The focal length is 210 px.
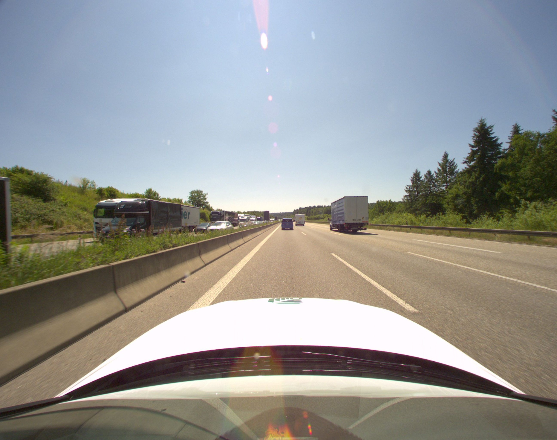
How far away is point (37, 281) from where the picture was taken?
287cm

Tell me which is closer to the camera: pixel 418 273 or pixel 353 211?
pixel 418 273

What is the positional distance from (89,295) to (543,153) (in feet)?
207

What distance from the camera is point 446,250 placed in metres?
10.1

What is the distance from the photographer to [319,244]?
12.9 m

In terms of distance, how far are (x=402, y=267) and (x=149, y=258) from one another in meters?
7.04

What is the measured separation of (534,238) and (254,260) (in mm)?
16475

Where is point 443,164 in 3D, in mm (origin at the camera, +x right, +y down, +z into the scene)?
(53913, -17940, 69718)

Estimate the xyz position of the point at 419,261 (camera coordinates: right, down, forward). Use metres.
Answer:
(4.90, 1.51, 7.47)

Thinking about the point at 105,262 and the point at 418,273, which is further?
the point at 418,273

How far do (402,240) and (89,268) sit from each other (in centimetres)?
1618

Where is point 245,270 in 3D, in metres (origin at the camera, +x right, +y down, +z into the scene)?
(-1.12, 1.57, 6.43)

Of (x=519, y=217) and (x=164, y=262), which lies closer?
(x=164, y=262)

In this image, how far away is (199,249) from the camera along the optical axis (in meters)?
7.11

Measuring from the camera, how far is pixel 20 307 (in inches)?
89.5

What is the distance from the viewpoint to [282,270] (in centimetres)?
636

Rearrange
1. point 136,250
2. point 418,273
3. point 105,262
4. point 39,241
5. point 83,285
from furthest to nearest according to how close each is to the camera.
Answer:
point 418,273 → point 136,250 → point 105,262 → point 39,241 → point 83,285

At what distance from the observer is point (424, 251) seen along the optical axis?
9.85 meters

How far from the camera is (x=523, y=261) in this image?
23.6 feet

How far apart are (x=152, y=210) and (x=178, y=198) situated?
215 feet

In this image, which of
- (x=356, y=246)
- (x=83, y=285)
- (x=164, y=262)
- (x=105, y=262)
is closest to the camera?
(x=83, y=285)

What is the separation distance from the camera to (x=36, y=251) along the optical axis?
342cm

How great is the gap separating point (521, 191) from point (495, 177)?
5.26 metres
